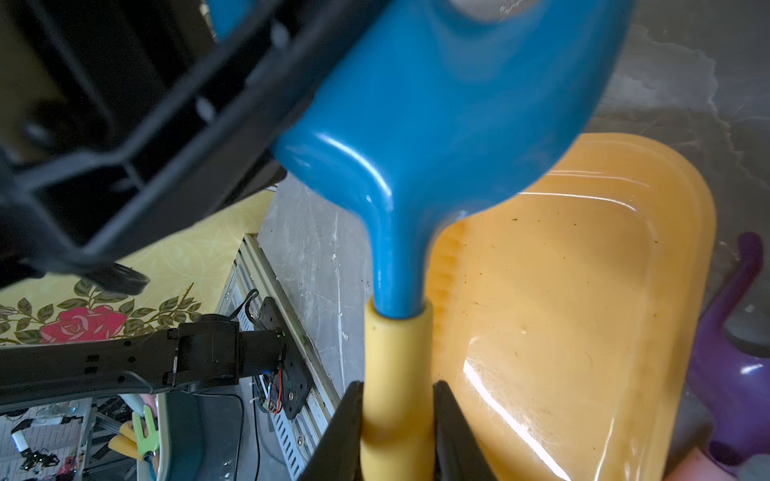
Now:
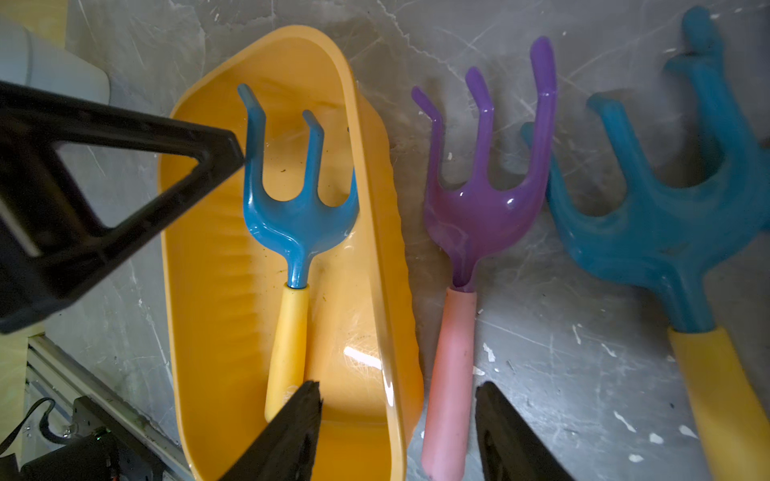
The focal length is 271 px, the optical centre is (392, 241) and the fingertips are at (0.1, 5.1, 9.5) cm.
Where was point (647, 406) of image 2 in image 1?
out of view
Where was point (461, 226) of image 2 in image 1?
[743, 402]
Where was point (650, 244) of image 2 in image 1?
out of view
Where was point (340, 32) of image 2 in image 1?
[638, 116]
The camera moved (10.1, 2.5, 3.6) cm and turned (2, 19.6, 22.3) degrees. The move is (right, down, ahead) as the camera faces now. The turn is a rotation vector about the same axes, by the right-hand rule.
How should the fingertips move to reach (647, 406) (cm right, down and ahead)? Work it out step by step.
Match in image 1: out of view, so can't triangulate
Estimated depth ~ 13.3 cm
Right of the camera ~ 12.5 cm
Down from the camera ~ 7.6 cm
From the fingertips = (right, down, depth) - fingertips = (12.5, 7.6, 13.3) - (0.1, 5.1, 9.5) = (12.4, 2.5, 3.8) cm
Would closing now pinch that exact spot? no
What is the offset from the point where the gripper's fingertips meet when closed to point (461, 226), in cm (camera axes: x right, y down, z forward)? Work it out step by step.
Match in image 1: (743, 402)
Lens distortion: small
Corrected for the turn = (743, 402) rotated by (-2, -19.6, -22.3) degrees = (592, 275)
Parallax in x = 592 - 461 = 131 px
Pixels from centre = 592 - 392 = 200 px
Depth = (focal length * move right - pixels from centre * move ahead) / parallax = (271 * 10.1 - 200 * 3.6) / 131 = (2737.1 - 720) / 131 = 2017.1 / 131 = 15.4 cm
Right of the camera = (x - centre x) * depth / focal length = (461 - 392) * 15.4 / 271 = 3.9 cm
Down from the camera = (y - centre y) * depth / focal length = (226 - 241) * 15.4 / 271 = -0.9 cm
From the fingertips = (right, down, depth) - fingertips = (3.9, -0.9, 15.4) - (0.1, 5.1, 9.5) = (3.8, -6.0, 5.9) cm
Would closing now pinch that exact spot? no
